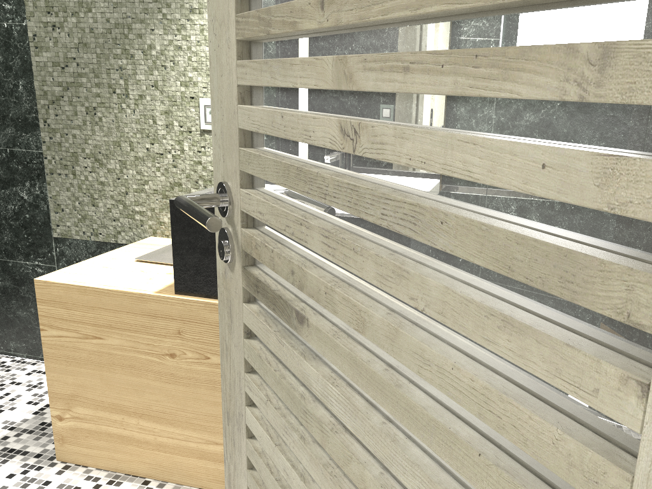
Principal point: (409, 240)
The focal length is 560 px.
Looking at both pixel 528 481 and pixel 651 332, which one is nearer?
pixel 651 332

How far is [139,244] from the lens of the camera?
2.40m

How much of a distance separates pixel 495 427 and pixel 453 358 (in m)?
0.07

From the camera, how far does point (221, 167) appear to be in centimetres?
96

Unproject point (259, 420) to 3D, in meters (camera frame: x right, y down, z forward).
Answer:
(-0.26, 0.31, 0.96)

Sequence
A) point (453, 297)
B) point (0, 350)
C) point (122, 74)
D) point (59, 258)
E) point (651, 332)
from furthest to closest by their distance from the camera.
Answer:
1. point (0, 350)
2. point (59, 258)
3. point (122, 74)
4. point (453, 297)
5. point (651, 332)

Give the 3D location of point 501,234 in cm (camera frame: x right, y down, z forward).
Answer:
(7, 0, 42)

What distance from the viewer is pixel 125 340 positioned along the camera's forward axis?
1.92 m

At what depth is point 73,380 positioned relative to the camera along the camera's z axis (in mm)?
2004

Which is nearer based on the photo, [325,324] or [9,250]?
[325,324]

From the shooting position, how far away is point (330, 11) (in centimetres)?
60

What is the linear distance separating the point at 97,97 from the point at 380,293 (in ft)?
7.70

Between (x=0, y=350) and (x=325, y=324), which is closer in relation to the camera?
(x=325, y=324)

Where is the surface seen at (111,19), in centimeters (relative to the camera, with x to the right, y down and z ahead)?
(-125, -92, 233)

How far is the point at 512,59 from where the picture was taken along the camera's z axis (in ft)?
1.30

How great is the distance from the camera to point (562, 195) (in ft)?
1.22

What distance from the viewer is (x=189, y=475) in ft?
6.57

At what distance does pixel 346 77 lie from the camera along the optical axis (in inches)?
23.1

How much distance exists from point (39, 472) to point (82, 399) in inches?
13.0

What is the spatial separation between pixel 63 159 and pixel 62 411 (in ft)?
3.77

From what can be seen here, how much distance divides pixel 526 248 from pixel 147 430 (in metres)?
2.01

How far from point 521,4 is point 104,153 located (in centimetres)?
254

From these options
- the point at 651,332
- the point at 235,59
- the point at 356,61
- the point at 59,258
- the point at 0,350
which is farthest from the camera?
the point at 0,350
